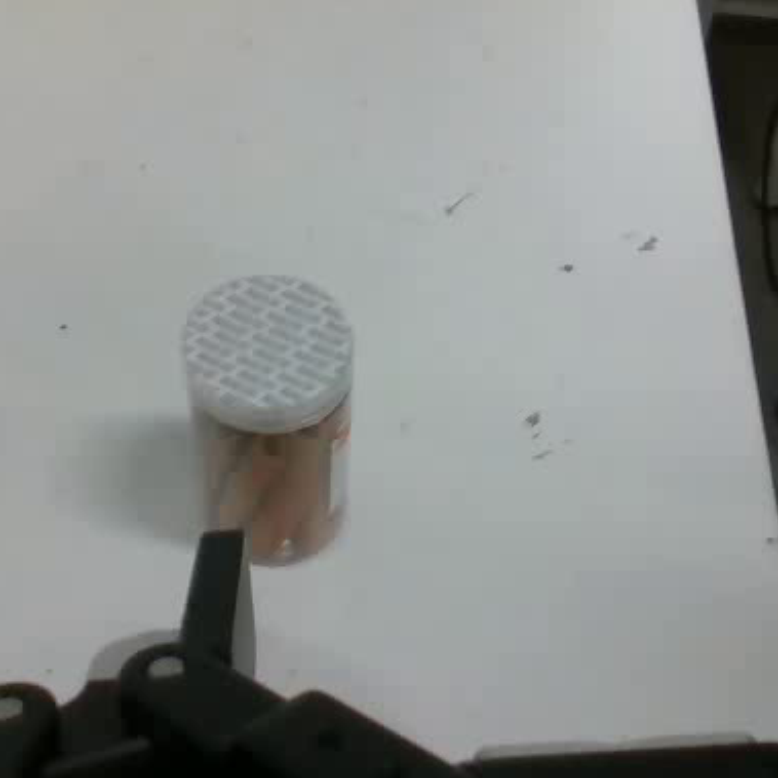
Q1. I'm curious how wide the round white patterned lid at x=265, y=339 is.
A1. Just about 6.1 cm.

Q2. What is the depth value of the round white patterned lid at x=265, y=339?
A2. It's roughly 45.1 cm from the lens.

